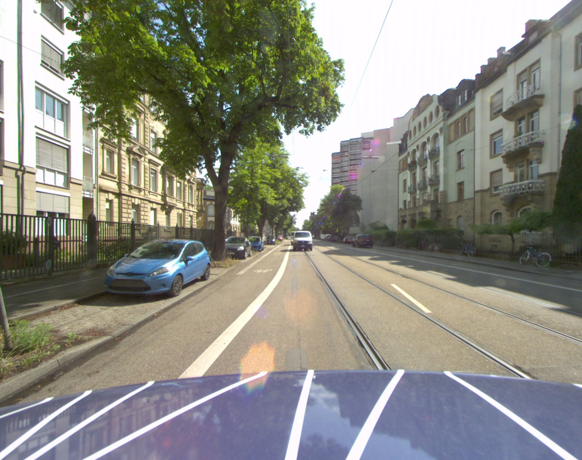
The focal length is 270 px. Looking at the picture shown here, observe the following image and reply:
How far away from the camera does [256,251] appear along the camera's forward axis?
23.5 meters

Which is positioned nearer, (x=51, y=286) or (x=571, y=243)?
(x=51, y=286)

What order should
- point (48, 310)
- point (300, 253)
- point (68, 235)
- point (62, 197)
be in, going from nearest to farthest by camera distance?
point (48, 310) < point (68, 235) < point (62, 197) < point (300, 253)

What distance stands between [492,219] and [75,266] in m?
30.2

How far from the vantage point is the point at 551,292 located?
23.7ft

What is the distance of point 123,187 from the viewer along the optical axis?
74.3 ft

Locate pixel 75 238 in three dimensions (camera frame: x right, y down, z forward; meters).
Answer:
(-7.90, 0.33, 10.54)

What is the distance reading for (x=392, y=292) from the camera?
7.33 metres

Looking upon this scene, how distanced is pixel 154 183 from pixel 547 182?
3353 cm

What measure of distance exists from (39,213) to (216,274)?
11743 mm

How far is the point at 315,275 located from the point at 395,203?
1783 inches

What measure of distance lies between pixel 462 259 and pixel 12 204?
25.0 metres

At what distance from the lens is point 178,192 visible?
34.2m

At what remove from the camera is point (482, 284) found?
846 centimetres

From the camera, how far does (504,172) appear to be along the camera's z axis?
71.5ft

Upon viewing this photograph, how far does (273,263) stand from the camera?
626 inches

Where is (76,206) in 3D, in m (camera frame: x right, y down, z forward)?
(-13.49, -1.46, 18.16)

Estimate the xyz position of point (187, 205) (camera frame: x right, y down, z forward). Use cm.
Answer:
(-1301, -303, 3561)

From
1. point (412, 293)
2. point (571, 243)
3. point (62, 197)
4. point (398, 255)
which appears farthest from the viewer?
point (398, 255)

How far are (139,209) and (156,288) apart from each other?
21.1m

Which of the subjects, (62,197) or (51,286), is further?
(62,197)

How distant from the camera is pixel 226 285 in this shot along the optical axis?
31.1 feet

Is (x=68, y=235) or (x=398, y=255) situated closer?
(x=68, y=235)
